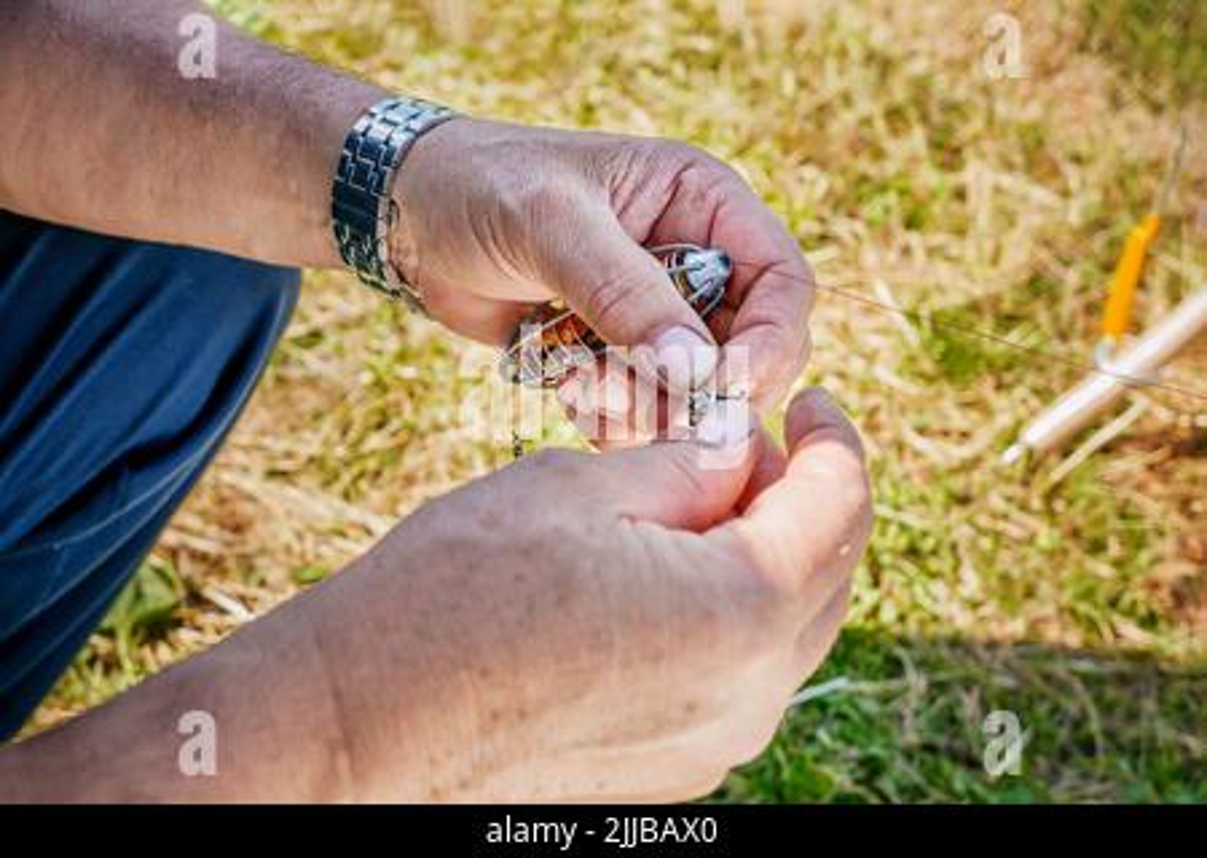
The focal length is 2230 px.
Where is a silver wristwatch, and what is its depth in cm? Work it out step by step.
Location: (376, 186)
Edge pixels: (366, 282), (390, 100)
Size in pixels = √((390 − 366)² + (282 − 100)²) = 184 px
Real size ≈ 5.8 cm
Depth = focal length × real size / size in pixels = 2230 × 5.8 / 184 = 70.3 cm
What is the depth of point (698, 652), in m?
0.560
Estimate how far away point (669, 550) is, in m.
0.566
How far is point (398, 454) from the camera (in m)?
0.982
